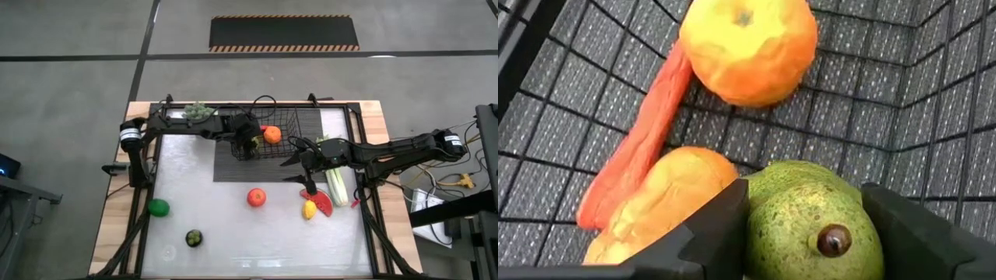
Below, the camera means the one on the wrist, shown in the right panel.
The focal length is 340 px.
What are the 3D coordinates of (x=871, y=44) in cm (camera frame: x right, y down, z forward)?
(8.2, -6.3, 21.7)

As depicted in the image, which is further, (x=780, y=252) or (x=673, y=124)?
(x=673, y=124)

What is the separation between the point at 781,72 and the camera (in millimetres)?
172

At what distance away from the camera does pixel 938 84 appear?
18.5cm

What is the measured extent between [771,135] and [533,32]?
0.625ft

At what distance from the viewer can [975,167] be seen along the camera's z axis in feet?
0.636

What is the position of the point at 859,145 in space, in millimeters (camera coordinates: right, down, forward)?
(72, 4, 211)

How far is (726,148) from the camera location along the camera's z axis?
23.4 cm

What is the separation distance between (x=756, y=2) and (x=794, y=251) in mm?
127

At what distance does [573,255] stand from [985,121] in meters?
0.281

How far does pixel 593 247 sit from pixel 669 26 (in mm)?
156

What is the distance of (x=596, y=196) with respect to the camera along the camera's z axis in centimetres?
20.3

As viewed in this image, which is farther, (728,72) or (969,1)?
(969,1)

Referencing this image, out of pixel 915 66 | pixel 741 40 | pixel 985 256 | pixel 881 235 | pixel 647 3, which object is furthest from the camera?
pixel 647 3

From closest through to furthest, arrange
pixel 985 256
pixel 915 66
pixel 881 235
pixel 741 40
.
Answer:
pixel 985 256, pixel 881 235, pixel 741 40, pixel 915 66

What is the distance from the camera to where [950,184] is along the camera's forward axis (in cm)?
19.6

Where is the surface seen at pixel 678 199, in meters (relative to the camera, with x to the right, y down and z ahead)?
(-0.033, 0.028, 0.167)

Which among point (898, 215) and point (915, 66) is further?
point (915, 66)

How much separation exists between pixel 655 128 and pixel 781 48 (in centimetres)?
9.0

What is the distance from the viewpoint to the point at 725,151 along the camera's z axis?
23.3 centimetres

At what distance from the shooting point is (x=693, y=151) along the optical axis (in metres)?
0.178

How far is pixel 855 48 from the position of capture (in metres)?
0.218

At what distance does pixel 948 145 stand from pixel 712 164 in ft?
0.469
